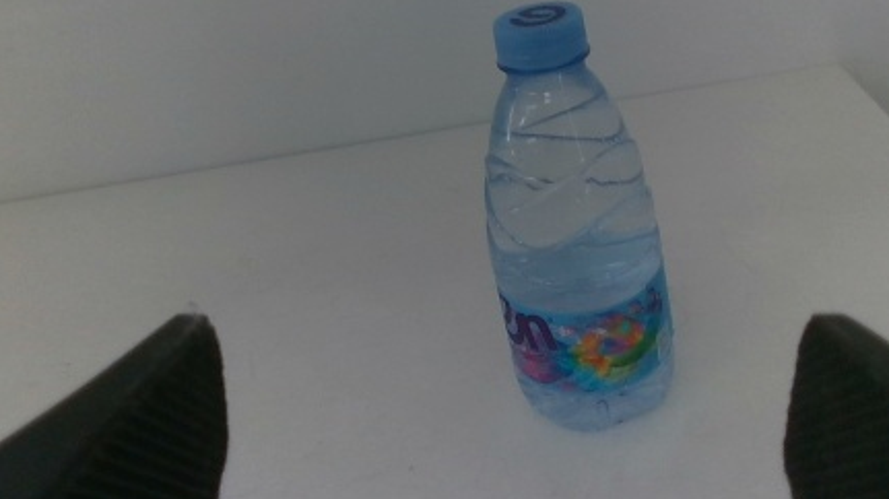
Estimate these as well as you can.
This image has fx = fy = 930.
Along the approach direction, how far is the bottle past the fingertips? 20.1cm
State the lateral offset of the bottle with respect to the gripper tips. Right 3.2cm
